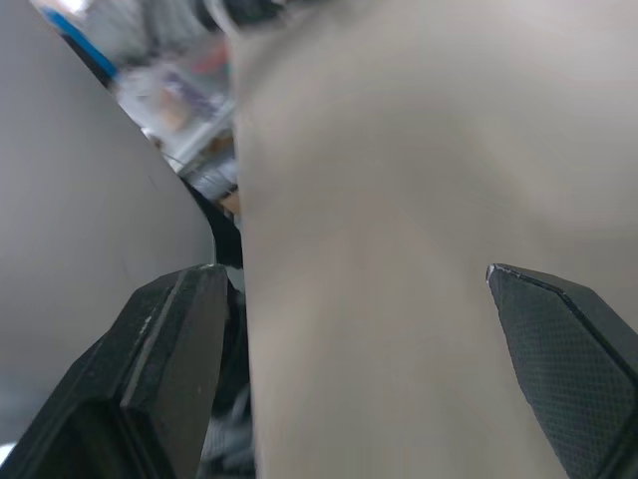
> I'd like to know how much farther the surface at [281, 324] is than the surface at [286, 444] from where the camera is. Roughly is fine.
4 cm
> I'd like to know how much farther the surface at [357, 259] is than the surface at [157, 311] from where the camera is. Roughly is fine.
10 cm
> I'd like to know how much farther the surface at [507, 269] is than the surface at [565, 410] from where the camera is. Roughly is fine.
2 cm
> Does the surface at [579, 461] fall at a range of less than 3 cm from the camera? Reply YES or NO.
NO
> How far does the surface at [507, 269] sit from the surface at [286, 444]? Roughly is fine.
10 cm
